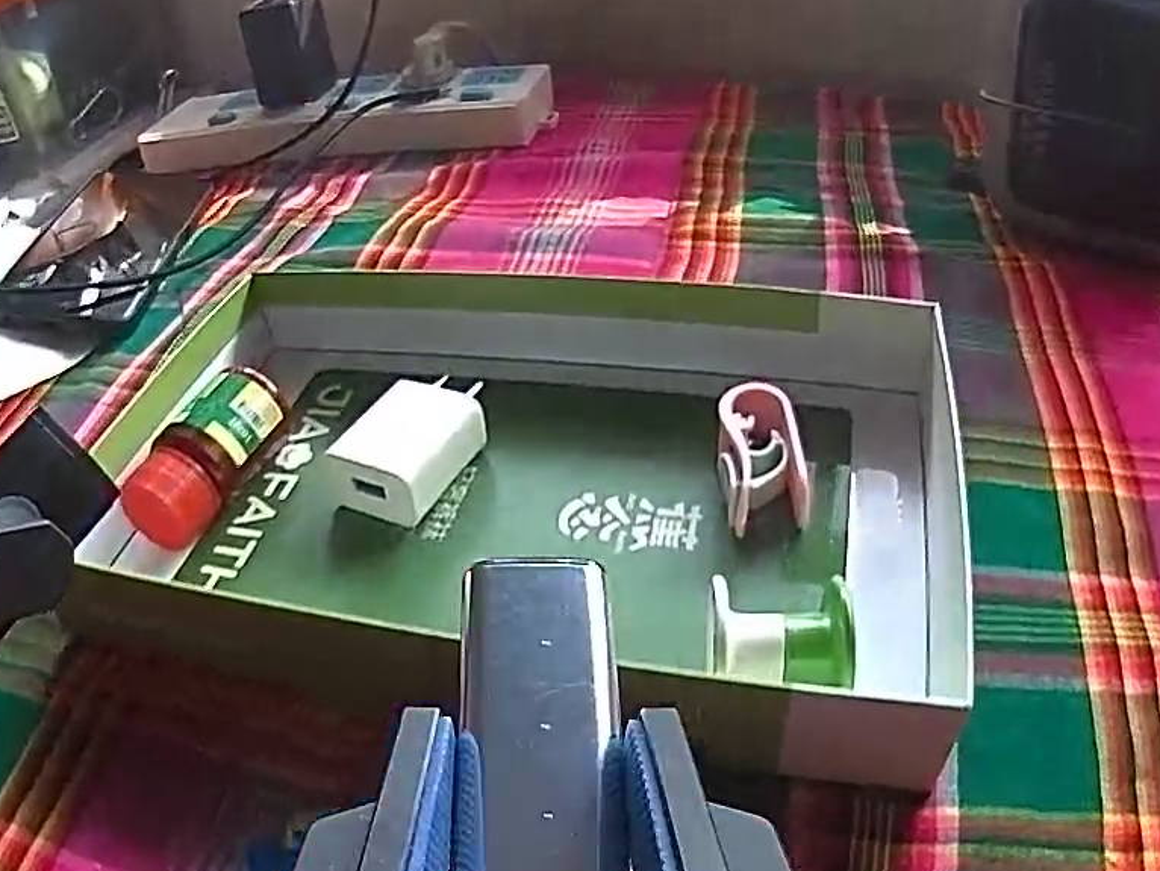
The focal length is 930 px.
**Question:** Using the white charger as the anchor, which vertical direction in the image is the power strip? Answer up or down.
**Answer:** Up.

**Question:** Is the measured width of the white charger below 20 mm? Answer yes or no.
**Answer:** No.

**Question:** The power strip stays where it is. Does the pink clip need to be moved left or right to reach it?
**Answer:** Left.

